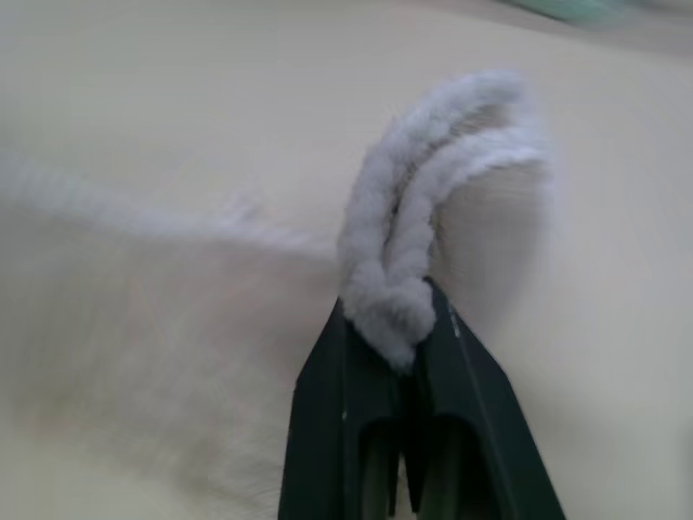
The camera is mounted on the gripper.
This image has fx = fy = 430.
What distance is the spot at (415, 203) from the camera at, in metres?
0.079 metres
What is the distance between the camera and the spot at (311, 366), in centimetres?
6.5 centimetres
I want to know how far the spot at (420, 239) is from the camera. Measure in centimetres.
7.5 centimetres
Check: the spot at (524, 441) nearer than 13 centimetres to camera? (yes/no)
yes
